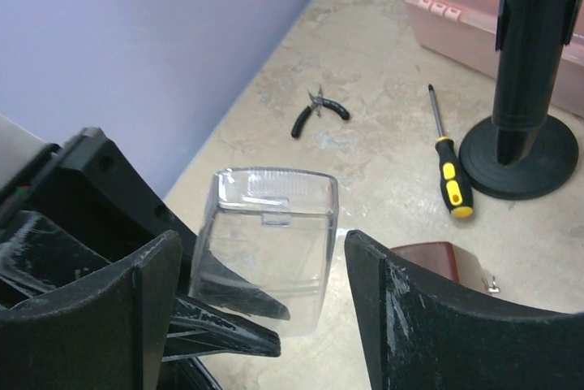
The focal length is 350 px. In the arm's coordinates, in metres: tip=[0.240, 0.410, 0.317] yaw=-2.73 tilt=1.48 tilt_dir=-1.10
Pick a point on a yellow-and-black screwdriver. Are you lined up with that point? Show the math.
Yellow-and-black screwdriver: at (457, 191)
Going straight down, the gripper lands at: (403, 347)
Gap right in the image ~ 0.091 m
Gap up in the image ~ 0.144 m
Image right, in the arm's axes = (cos(yaw), sin(yaw)) = (cos(-2.73), sin(-2.73)) = (-0.916, -0.400)
Image up, in the arm's axes = (-sin(yaw), cos(yaw)) = (0.400, -0.916)
Move = gap right * image right + gap up * image up = 0.091 * (-0.916, -0.400) + 0.144 * (0.400, -0.916) = (-0.026, -0.168) m
Target = tip + move = (0.240, 0.410) + (-0.026, -0.168) = (0.214, 0.242) m
Distance to move = sqrt((-0.026)**2 + (-0.168)**2) = 0.170 m
Lined up (within 0.02 m)? 0.170 >= 0.02, so no
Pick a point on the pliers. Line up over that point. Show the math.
Pliers: at (319, 101)
Going straight down, the gripper lands at: (403, 347)
Gap right in the image ~ -0.052 m
Gap up in the image ~ 0.362 m
Image right, in the arm's axes = (cos(yaw), sin(yaw)) = (cos(-2.73), sin(-2.73)) = (-0.916, -0.400)
Image up, in the arm's axes = (-sin(yaw), cos(yaw)) = (0.400, -0.916)
Move = gap right * image right + gap up * image up = -0.052 * (-0.916, -0.400) + 0.362 * (0.400, -0.916) = (0.192, -0.311) m
Target = tip + move = (0.240, 0.410) + (0.192, -0.311) = (0.432, 0.099) m
Distance to move = sqrt(0.192**2 + (-0.311)**2) = 0.365 m
Lined up to begin with (within 0.02 m)? 0.365 >= 0.02, so no
